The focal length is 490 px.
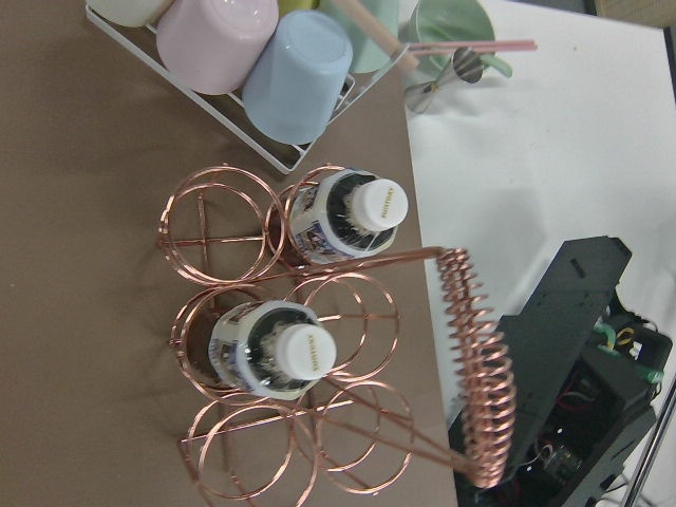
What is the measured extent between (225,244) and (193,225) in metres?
0.034

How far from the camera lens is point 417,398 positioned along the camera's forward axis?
531 millimetres

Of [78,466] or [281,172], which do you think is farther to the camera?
[281,172]

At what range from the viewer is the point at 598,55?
2.779 ft

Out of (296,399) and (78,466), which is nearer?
(78,466)

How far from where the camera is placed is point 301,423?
1.566 feet

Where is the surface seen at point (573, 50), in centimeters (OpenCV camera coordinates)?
(39.4, -34.7, 82.3)

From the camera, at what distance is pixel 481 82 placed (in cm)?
73.8

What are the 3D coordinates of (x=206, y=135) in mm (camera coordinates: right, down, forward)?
(-127, -116, 471)

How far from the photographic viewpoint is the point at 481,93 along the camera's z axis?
736 millimetres

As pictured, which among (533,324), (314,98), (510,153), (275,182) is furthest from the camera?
(510,153)

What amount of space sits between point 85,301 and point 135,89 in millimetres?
197

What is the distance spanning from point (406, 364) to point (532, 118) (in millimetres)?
474

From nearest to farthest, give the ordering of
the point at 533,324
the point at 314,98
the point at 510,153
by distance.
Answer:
the point at 314,98
the point at 533,324
the point at 510,153

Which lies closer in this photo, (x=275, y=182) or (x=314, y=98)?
(x=314, y=98)

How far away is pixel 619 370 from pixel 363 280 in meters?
0.314

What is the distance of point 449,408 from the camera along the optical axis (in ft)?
1.983

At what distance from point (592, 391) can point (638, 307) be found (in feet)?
1.110

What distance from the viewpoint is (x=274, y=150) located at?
1.626ft

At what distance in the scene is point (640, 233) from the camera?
0.846 metres

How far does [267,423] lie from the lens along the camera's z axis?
0.468 meters

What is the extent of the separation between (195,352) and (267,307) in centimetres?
13.2

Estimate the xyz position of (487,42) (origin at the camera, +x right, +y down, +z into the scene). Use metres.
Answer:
(0.202, -0.289, 0.664)
